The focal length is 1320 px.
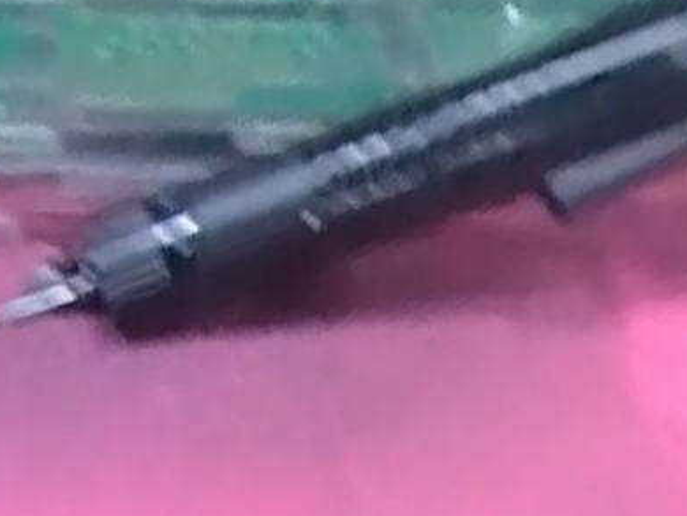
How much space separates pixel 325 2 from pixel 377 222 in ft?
0.362

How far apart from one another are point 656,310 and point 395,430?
0.093 metres

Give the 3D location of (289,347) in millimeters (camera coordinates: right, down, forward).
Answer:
(-14, 24, 345)

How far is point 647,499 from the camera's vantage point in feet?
1.019

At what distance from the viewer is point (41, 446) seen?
13.14 inches

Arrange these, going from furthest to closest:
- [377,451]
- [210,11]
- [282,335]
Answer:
[210,11] > [282,335] > [377,451]

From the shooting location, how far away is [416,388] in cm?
32.7

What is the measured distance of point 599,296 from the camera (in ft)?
1.224

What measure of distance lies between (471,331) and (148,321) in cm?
8.6

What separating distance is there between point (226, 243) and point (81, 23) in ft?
0.352

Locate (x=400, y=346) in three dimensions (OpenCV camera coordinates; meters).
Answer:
(0.015, 0.023, 0.343)

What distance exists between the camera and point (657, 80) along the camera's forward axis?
33.3 cm

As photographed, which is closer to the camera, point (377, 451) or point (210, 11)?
point (377, 451)

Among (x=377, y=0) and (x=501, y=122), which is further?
(x=377, y=0)

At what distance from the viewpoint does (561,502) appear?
30.4 centimetres

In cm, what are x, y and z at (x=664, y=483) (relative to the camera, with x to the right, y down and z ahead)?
(7.6, 5.3, 31.5)

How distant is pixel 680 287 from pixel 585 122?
0.068 metres

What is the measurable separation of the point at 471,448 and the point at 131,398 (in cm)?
8.9

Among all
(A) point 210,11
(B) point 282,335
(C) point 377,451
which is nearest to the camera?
(C) point 377,451

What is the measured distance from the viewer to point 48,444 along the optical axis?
334 mm

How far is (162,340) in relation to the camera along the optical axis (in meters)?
0.350

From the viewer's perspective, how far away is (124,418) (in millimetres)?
334
